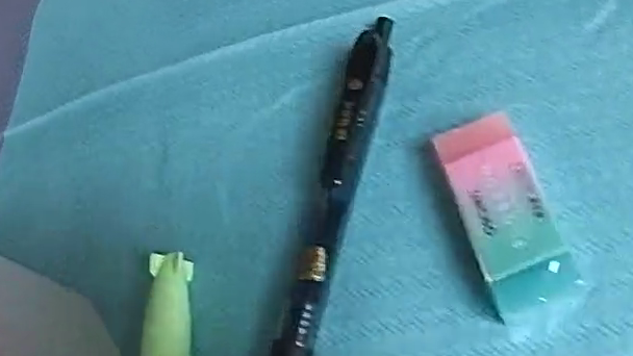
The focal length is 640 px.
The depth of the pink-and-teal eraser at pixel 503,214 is 13.9 cm.
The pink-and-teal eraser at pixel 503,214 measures 2.0 cm across.
